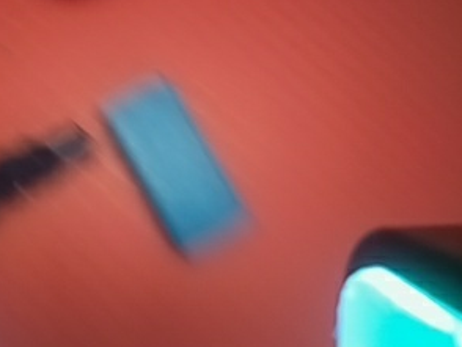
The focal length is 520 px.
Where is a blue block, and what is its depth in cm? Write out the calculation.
Location: (195, 203)
Edges: (133, 89), (215, 238)
Size in pixels = √((215 − 133)² + (238 − 89)²) = 170 px
Actual size ≈ 6.6 cm
Distance = focal length × actual size ÷ size in pixels = 520 × 6.6 ÷ 170 = 20.2 cm
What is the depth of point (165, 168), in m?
0.202
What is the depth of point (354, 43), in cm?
22.6
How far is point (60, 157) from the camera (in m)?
0.206
